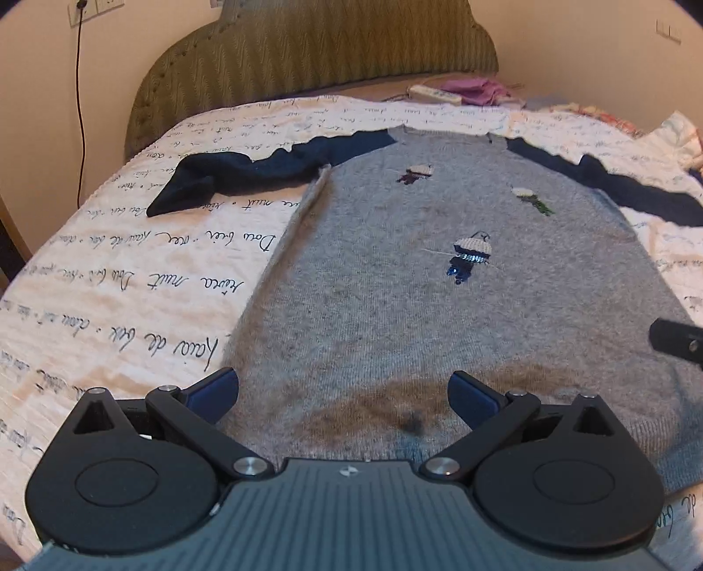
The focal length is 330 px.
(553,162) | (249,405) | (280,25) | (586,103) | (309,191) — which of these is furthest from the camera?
(586,103)

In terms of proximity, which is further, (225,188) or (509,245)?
(225,188)

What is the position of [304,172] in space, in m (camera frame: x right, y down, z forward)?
(-0.049, -0.144, 0.361)

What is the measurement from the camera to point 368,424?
0.541 feet

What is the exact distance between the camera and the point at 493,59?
1509mm

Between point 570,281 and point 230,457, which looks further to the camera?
point 570,281

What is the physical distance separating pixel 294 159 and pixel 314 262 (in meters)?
0.21

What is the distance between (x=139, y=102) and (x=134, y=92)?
36mm

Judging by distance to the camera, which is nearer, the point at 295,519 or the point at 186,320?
the point at 295,519

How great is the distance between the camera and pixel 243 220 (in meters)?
0.32

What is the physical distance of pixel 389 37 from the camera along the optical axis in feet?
3.38

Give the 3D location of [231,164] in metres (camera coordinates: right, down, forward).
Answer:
(-0.143, -0.163, 0.365)

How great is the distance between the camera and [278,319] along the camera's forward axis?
22.5 cm

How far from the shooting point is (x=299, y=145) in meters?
0.45

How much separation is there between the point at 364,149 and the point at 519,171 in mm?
224

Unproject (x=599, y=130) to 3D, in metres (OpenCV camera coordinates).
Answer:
(0.592, -0.386, 0.519)

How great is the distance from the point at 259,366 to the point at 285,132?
46.7cm

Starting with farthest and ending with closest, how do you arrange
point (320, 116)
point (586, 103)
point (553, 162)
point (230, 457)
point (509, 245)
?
1. point (586, 103)
2. point (320, 116)
3. point (553, 162)
4. point (509, 245)
5. point (230, 457)

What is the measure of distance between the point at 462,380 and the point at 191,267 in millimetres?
246

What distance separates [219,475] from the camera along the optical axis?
0.199 ft

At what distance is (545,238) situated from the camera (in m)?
0.28

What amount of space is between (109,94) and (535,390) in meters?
1.05

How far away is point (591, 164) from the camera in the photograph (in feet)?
1.28
